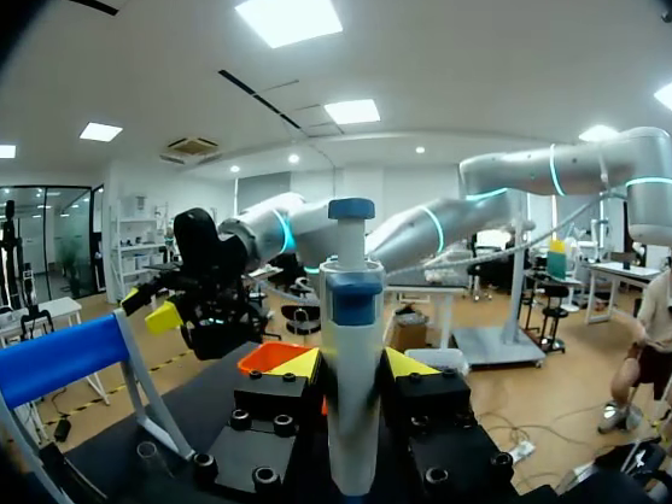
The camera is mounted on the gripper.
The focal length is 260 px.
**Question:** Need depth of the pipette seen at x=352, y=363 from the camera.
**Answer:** 0.10 m

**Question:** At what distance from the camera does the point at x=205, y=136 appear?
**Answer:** 3.22 m

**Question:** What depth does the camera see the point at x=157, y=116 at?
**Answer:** 2.20 m

